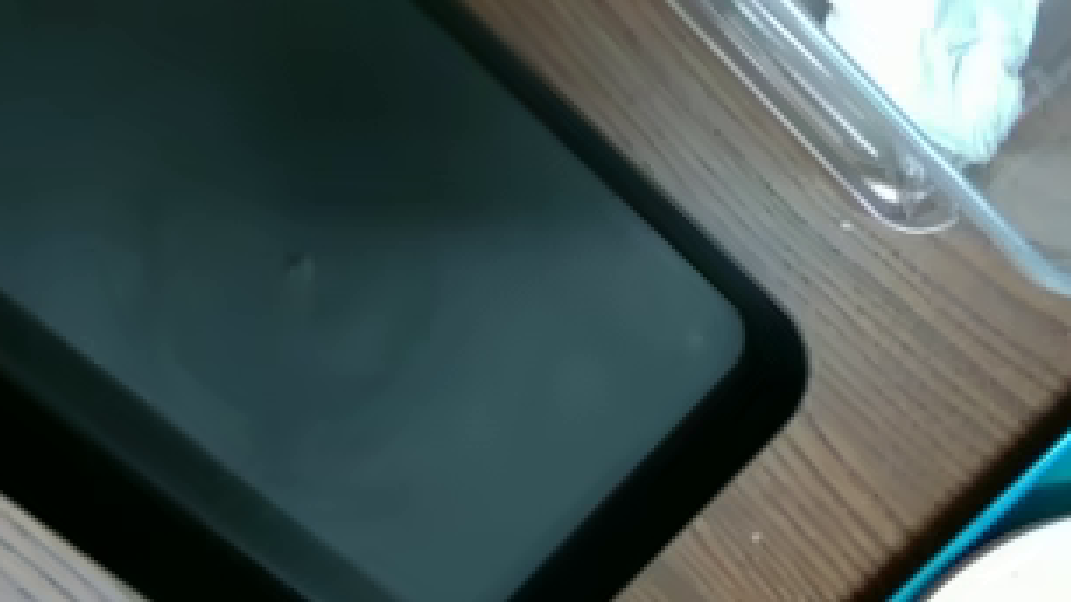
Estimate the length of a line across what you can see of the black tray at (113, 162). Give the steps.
Actual span ≈ 20.2 cm
Opposite edges: (9, 492), (460, 9)
Span in the image = sqrt((460 - 9)^2 + (492 - 9)^2) = 661 px
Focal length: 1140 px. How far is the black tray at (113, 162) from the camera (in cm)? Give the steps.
Distance = focal length * actual span / span in the image = 1140 * 20.2 / 661 = 34.8 cm
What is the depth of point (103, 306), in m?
0.34
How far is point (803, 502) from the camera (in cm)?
38.8
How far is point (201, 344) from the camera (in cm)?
34.6
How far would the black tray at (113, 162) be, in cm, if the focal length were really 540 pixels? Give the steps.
Distance = focal length * actual span / span in the image = 540 * 20.2 / 661 = 16.5 cm
